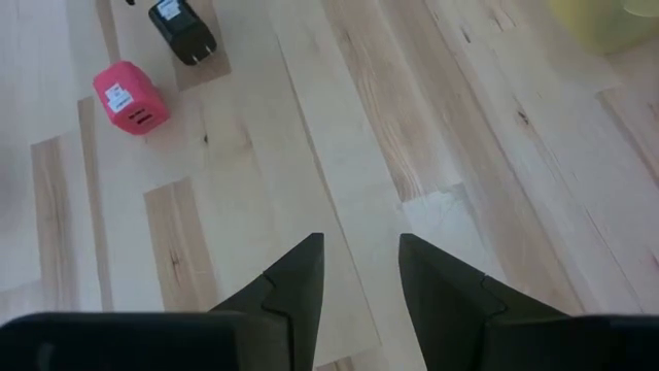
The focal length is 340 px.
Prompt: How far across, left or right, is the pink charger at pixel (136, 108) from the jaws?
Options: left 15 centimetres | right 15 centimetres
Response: left 15 centimetres

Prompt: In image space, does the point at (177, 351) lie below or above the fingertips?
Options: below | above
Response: below

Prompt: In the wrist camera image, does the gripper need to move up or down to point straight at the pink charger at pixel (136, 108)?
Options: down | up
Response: up

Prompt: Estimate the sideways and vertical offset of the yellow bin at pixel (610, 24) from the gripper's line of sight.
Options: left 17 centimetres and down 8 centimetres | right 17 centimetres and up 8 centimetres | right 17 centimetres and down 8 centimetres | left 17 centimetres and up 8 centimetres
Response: right 17 centimetres and up 8 centimetres

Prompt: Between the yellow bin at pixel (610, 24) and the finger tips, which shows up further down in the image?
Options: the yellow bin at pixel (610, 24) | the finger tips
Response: the finger tips

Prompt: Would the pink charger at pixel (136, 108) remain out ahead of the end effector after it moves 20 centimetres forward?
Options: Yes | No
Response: No

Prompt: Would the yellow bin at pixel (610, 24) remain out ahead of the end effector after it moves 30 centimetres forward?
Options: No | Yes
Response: No

